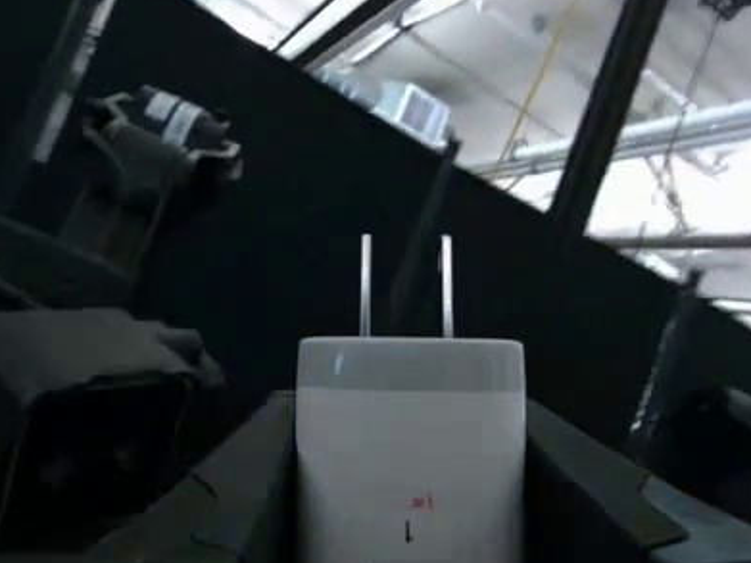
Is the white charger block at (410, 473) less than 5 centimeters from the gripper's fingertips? Yes.
